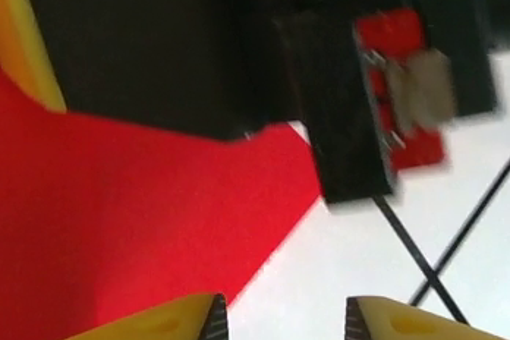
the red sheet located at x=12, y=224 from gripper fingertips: 7 cm
